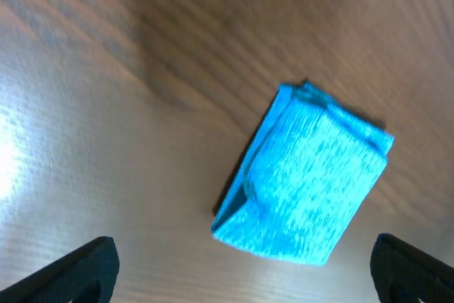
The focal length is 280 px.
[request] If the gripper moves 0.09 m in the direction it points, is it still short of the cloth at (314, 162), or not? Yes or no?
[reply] yes
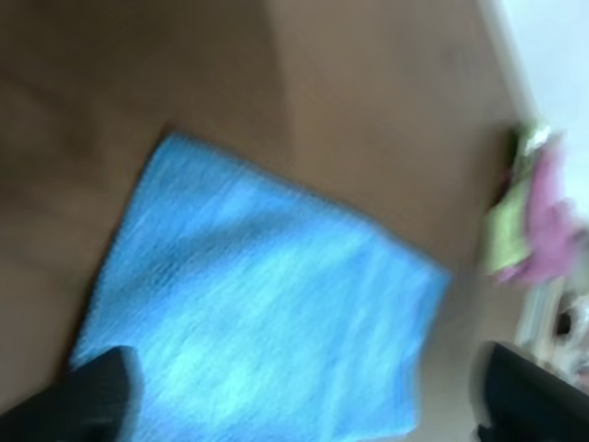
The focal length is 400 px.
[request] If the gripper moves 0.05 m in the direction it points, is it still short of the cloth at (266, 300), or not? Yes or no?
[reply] yes
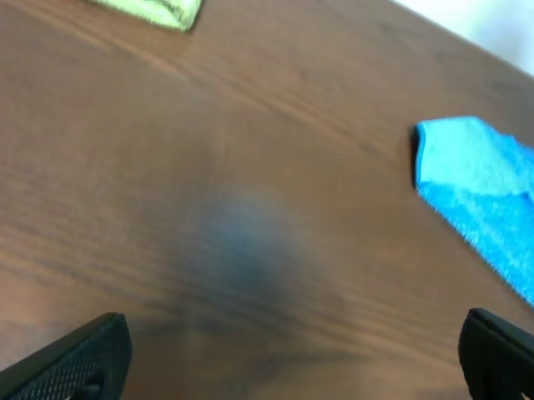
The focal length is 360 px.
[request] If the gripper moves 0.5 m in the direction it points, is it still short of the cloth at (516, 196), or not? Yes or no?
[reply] no
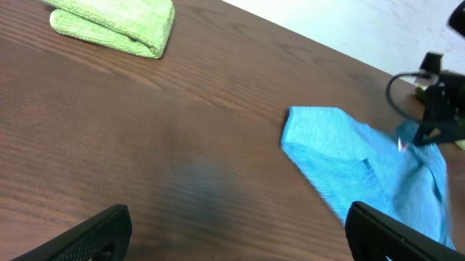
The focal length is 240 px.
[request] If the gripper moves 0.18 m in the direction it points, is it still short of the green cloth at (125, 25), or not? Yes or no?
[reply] yes
